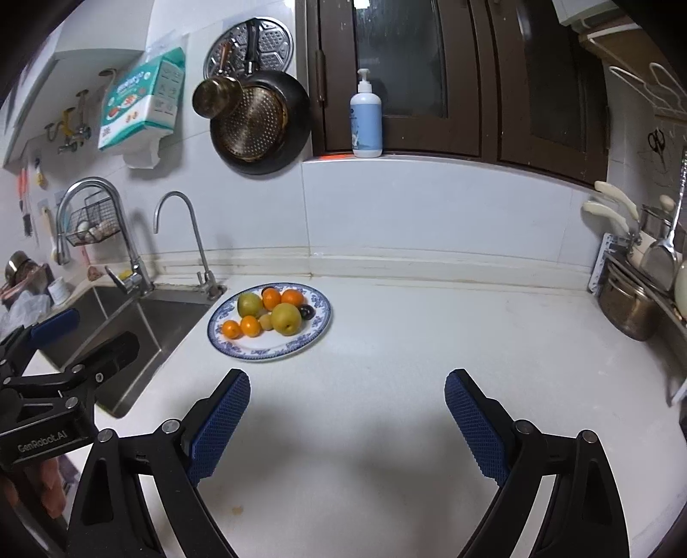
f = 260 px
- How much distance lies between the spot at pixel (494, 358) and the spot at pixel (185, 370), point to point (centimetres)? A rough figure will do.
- It's about 47 centimetres.
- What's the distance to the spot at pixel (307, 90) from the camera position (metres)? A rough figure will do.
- I'd estimate 0.42 metres.
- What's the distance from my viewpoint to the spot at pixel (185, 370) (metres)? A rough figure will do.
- Looks like 0.34 metres.
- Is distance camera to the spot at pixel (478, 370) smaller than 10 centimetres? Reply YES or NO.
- NO
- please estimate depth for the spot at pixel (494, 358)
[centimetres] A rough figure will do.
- The depth is 34 centimetres.
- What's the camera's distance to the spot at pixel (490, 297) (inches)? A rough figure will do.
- About 19 inches.
